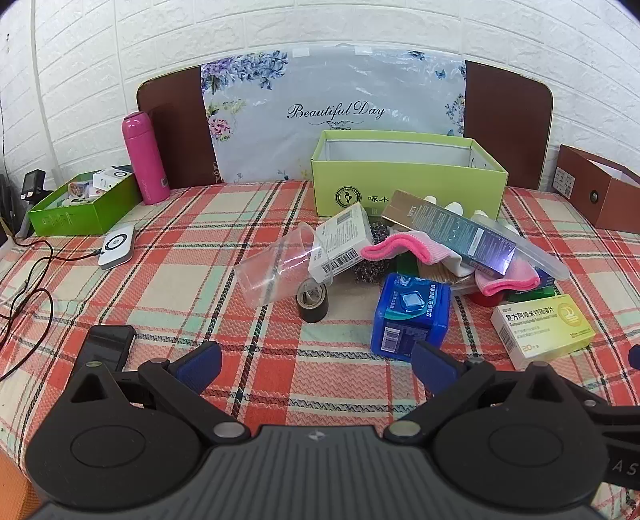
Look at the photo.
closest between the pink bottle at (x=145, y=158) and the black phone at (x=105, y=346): black phone
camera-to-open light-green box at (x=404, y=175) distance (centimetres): 36.1
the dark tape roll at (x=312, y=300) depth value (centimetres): 28.3
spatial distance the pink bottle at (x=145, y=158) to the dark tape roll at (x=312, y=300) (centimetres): 46.2
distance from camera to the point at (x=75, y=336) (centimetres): 26.4
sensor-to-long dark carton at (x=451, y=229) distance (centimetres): 27.5
